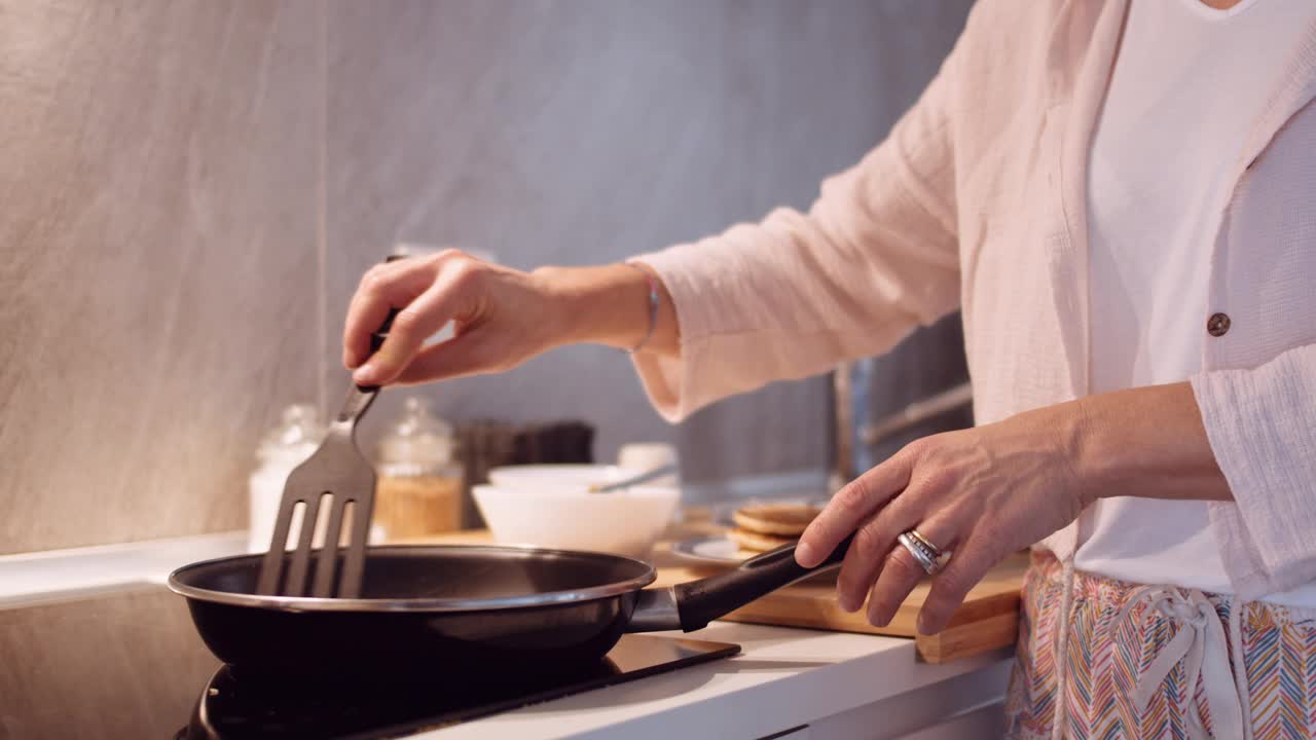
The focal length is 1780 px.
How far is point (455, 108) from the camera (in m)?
1.673
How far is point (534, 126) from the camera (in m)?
1.756
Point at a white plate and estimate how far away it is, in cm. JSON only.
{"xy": [708, 551], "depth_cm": 137.3}
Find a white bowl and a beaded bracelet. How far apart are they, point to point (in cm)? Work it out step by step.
White bowl: pixel (579, 518), depth ~ 139.6 cm
Beaded bracelet: pixel (650, 305), depth ~ 140.5 cm
Offset across the image ~ 17.6 cm
Depth offset = 140.5 - 139.6 = 0.9 cm
Distance = sqrt(offset across the image**2 + depth offset**2) = sqrt(17.6**2 + 0.9**2) = 17.6 cm
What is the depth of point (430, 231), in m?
1.650
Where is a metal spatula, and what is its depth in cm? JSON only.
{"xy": [334, 495], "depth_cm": 113.5}
